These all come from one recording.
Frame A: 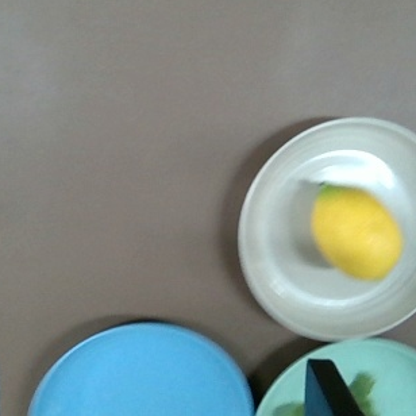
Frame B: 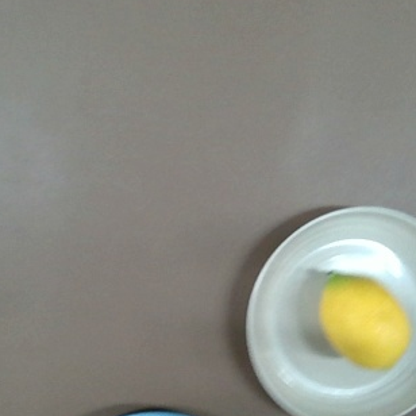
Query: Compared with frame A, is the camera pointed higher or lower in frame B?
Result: Higher.
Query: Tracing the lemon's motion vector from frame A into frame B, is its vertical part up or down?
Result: Down.
